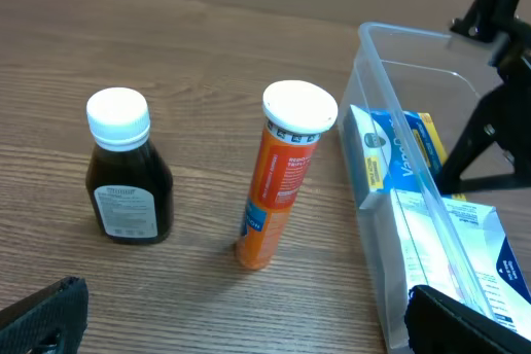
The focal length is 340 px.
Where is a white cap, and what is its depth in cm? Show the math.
Pixel: (117, 110)
Endpoints: (118, 87), (118, 150)
Apparent size = 150 - 87 = 63 px
Actual size ≈ 3.3 cm
Depth = focal length * actual size / apparent size = 340 * 3.3 / 63 = 17.8 cm
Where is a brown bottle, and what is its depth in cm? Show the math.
Pixel: (129, 176)
Endpoints: (90, 165), (166, 165)
Apparent size = 166 - 90 = 76 px
Actual size ≈ 4.2 cm
Depth = focal length * actual size / apparent size = 340 * 4.2 / 76 = 18.8 cm
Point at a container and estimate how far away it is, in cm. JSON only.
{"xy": [301, 107], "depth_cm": 14.4}
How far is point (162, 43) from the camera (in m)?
0.43
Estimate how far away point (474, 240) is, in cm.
22.7
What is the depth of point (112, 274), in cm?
22.1
